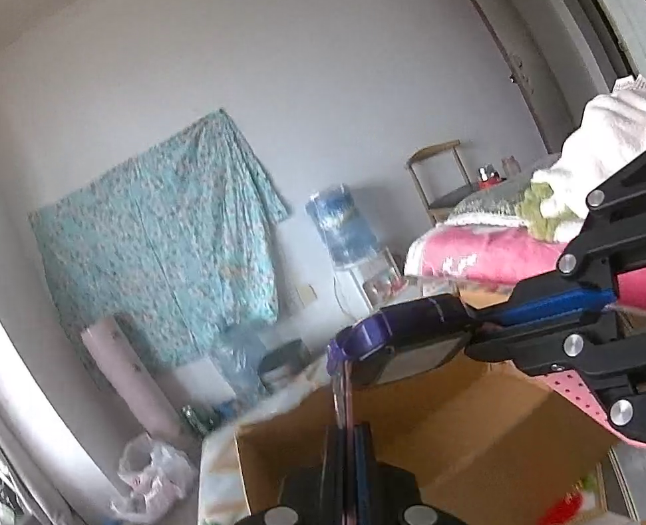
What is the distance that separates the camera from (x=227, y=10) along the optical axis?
2.032 meters

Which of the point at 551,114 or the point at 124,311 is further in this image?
the point at 551,114

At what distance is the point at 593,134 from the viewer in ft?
1.922

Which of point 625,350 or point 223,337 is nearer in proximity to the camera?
point 625,350

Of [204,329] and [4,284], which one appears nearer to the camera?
[4,284]

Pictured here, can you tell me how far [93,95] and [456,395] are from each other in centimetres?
230.4

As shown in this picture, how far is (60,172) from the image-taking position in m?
1.829

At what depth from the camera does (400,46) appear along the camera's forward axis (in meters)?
2.239

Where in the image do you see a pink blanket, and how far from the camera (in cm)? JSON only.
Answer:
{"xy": [474, 254], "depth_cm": 78.4}

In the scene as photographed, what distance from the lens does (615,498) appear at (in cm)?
20.2

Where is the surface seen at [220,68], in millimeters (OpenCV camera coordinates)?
(-561, -1089, 2038)

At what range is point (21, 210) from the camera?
1.764m

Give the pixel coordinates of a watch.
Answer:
(407, 339)

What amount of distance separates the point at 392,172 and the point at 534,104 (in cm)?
112.6

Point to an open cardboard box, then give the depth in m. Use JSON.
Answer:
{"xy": [481, 424], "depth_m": 0.371}

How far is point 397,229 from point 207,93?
50.89 inches

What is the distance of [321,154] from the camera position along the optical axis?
216.9 centimetres

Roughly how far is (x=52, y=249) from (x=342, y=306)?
5.281ft

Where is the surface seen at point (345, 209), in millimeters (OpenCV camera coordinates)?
(110, -265, 2014)

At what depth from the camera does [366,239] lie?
207.5 centimetres
